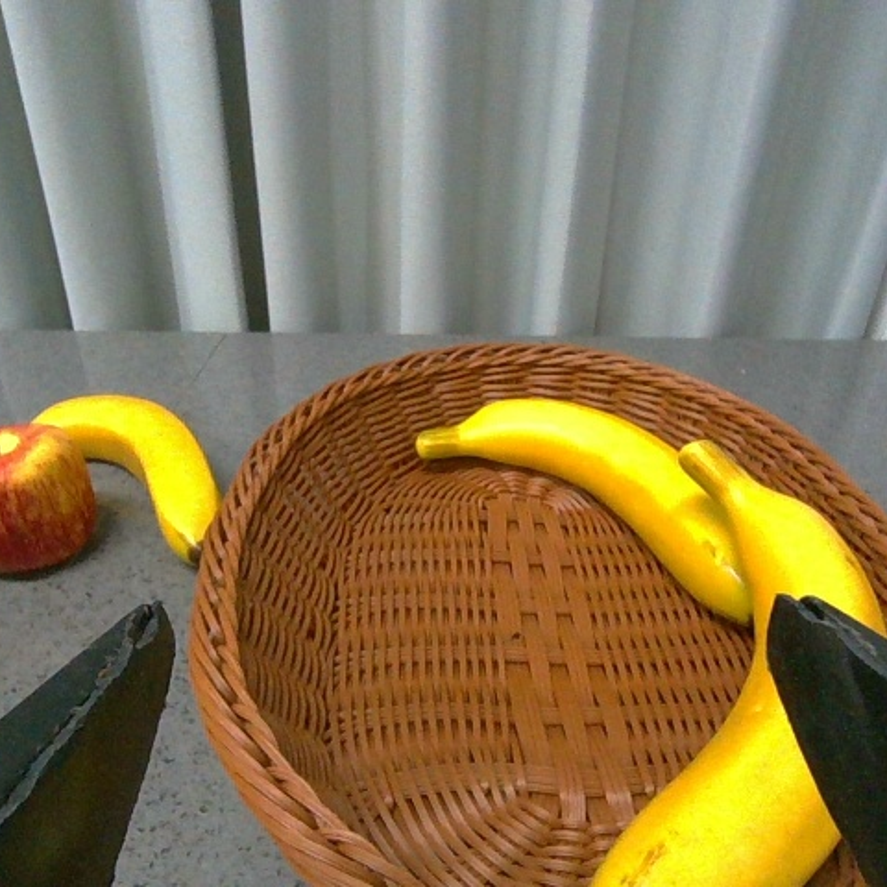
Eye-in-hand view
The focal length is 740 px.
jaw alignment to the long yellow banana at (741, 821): 81 mm to the right; 102 mm down
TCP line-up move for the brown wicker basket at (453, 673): 17 mm to the right; 145 mm down
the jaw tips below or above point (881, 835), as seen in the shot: above
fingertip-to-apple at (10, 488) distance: 281 mm
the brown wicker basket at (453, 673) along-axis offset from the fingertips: 126 mm
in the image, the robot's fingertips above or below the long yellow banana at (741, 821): above
